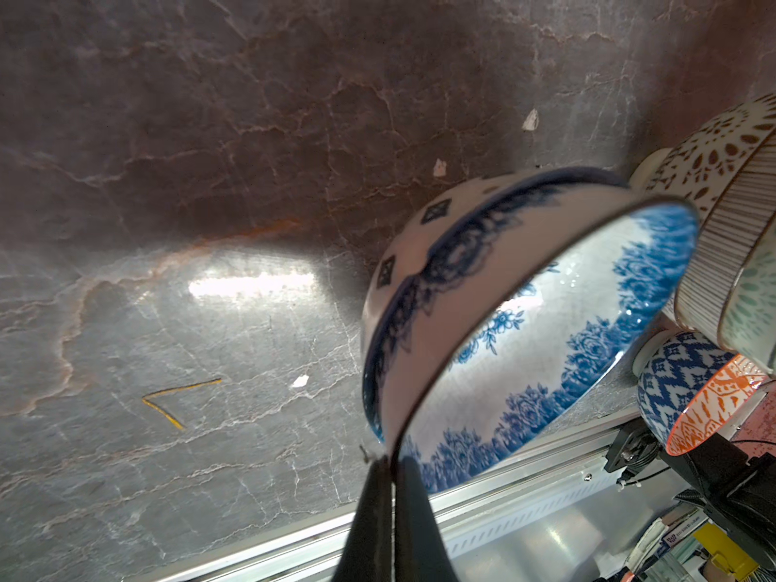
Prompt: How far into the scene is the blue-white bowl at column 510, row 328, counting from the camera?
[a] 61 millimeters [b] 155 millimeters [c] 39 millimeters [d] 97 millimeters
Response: b

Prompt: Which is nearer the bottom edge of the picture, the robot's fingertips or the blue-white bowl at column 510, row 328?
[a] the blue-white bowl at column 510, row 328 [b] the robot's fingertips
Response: b

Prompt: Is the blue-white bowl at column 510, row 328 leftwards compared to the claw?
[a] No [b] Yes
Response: a

